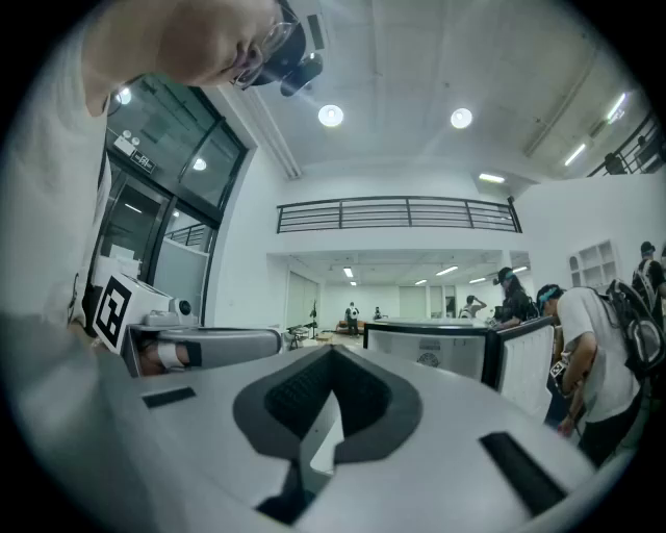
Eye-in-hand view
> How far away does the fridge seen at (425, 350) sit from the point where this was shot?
~0.57 metres
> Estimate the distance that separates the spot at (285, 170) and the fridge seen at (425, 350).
~4.85 metres
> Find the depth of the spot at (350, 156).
~3.63 metres
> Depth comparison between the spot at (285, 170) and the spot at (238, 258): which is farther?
The spot at (285, 170)
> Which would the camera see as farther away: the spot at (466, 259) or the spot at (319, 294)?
The spot at (319, 294)
